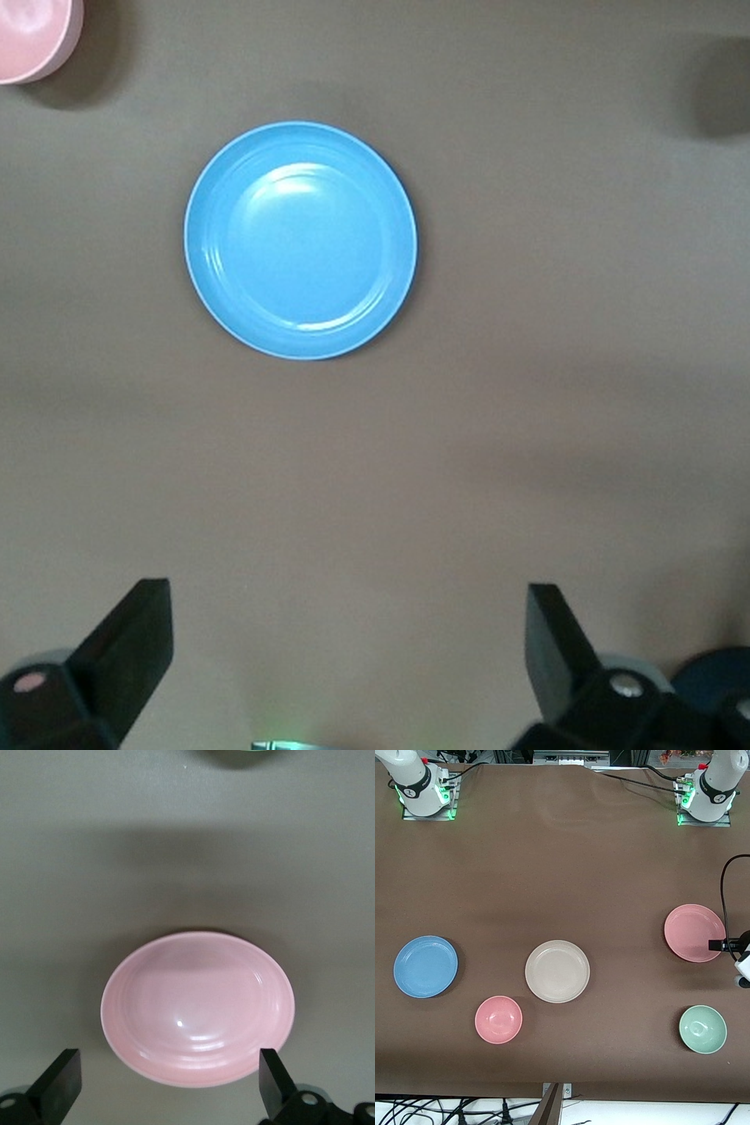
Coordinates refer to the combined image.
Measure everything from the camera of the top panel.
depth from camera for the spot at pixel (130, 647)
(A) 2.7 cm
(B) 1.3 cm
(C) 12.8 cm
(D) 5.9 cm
C
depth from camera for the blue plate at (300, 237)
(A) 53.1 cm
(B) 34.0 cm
A
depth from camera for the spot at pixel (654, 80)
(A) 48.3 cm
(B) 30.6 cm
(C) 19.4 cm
A
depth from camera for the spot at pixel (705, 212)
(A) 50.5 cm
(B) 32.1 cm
A
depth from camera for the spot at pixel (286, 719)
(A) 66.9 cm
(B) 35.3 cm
A
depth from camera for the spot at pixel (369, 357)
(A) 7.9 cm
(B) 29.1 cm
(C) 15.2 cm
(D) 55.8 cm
D
